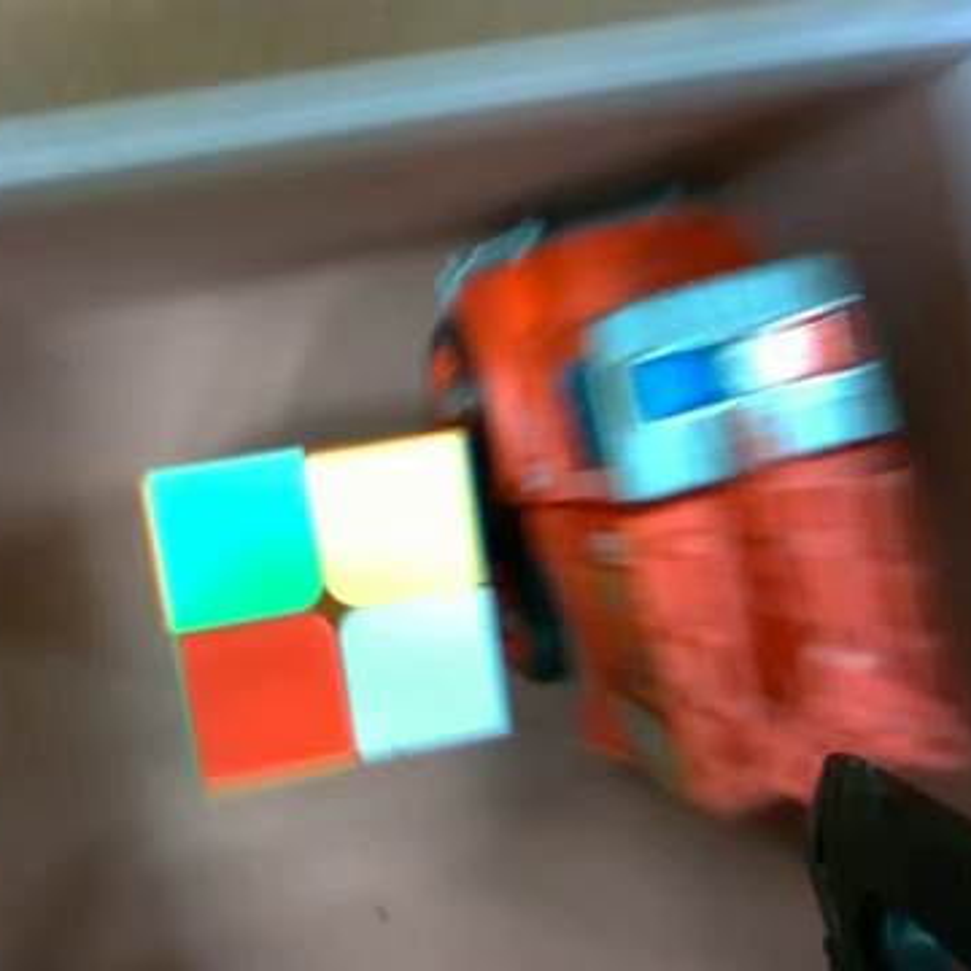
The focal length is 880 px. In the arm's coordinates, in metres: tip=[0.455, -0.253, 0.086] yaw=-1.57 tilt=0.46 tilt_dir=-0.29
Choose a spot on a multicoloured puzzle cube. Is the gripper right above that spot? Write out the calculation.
Multicoloured puzzle cube: at (316, 548)
Spot straight below the gripper: (356, 725)
Gap right in the image ≈ -0.005 m
Gap up in the image ≈ 0.025 m
Image right, in the arm's axes = (cos(yaw), sin(yaw)) = (cos(-1.57), sin(-1.57)) = (0.001, -1.000)
Image up, in the arm's axes = (-sin(yaw), cos(yaw)) = (1.000, 0.001)
Move = gap right · image right + gap up · image up = -0.005 · (0.001, -1.000) + 0.025 · (1.000, 0.001) = (0.025, 0.005) m
New position = tip + move = (0.455, -0.253) + (0.025, 0.005) = (0.480, -0.248) m
Distance to move = √(0.025² + 0.005²) = 0.025 m
Lined up (within 0.02 m)? 0.025 ≥ 0.02, so no
